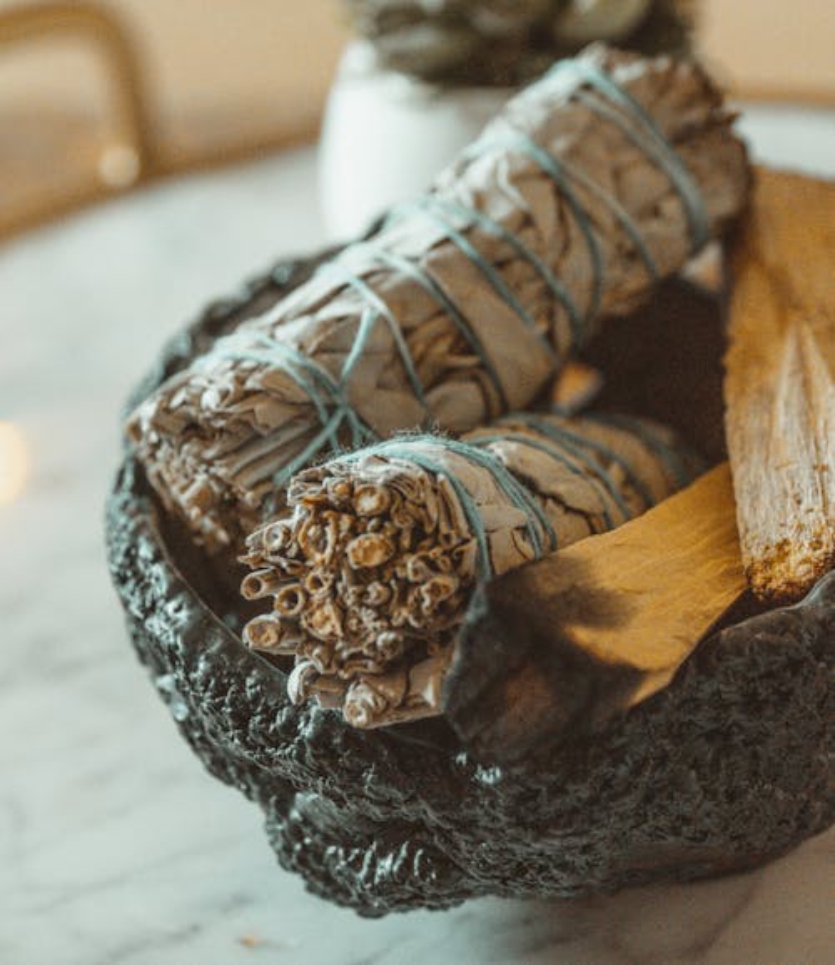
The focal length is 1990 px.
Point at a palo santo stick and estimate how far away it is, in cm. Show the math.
Location: (595, 625)
Endpoints: (458, 728), (732, 521)
Apparent size = √((732 - 458)² + (728 - 521)²) = 343 px
True size ≈ 4.5 cm
Distance from the camera = focal length × true size / apparent size = 1990 × 4.5 / 343 = 26.1 cm
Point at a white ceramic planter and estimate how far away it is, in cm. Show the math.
Location: (389, 137)
Endpoints: (321, 197), (495, 87)
Apparent size = √((495 - 321)² + (197 - 87)²) = 206 px
True size ≈ 4.4 cm
Distance from the camera = focal length × true size / apparent size = 1990 × 4.4 / 206 = 42.5 cm
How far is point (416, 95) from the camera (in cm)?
42.0
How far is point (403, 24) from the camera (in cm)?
41.3
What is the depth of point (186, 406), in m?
0.30
